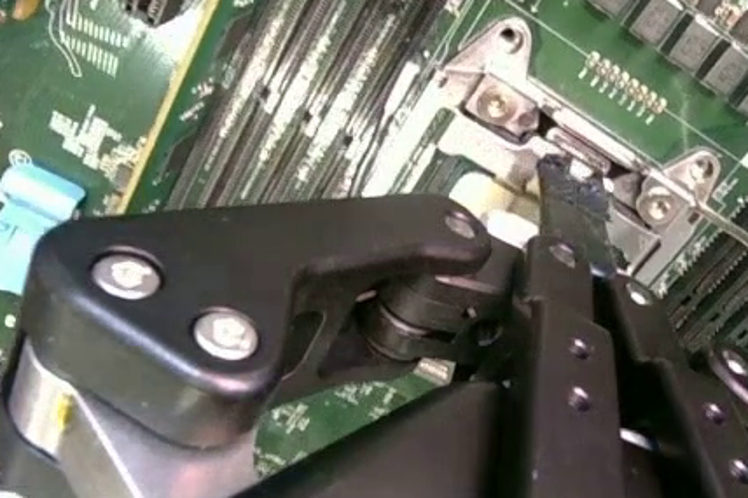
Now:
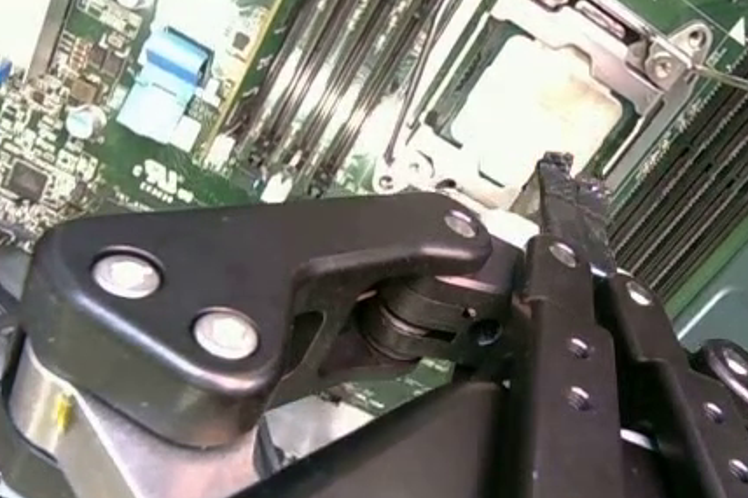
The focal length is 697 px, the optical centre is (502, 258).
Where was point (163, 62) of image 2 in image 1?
[26, 201]
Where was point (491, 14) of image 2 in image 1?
[439, 147]
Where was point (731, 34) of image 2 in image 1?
[743, 161]
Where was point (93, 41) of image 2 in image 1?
out of view
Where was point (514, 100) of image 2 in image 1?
hidden
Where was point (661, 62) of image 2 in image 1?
[657, 200]
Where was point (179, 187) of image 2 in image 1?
hidden
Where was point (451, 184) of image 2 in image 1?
hidden
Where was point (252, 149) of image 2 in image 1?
hidden
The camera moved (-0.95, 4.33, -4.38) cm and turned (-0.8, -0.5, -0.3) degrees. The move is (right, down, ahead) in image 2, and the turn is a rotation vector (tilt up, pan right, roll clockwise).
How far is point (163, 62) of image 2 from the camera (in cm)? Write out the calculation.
Match in image 1: (26, 201)
Lens distortion: small
With the camera's turn undone = (26, 201) rotated by (0.8, 0.5, 0.3) degrees = (35, 189)
Disparity in x = 35 - 163 = -128 px
Pixels from centre = 35 - 502 = -467 px
Depth = (focal length × move right - pixels from centre × move ahead) / disparity = (697 × (-0.95) - (-467) × (-4.38)) / (-128) = (-662.15 - 2045.46) / (-128) = -2707.61 / (-128) = 21.2 cm
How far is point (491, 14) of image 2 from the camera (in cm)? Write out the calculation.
Match in image 1: (439, 147)
Lens distortion: small
With the camera's turn undone = (439, 147) rotated by (0.8, 0.5, 0.3) degrees = (446, 137)
Disparity in y = 137 - 14 = 123 px
Pixels from centre = 137 - 258 = -121 px
Depth = (focal length × move down - pixels from centre × move ahead) / disparity = (697 × 4.33 - (-121) × (-4.38)) / 123 = (3018.01 - 529.98) / 123 = 2488.03 / 123 = 20.2 cm
